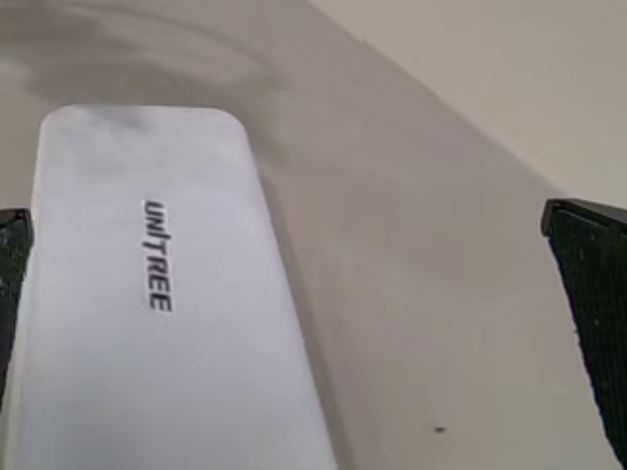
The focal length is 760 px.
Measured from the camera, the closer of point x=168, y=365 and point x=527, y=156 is point x=168, y=365.
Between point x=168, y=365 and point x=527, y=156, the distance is 25.3 cm.
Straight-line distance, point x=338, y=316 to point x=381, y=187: 9.3 cm.
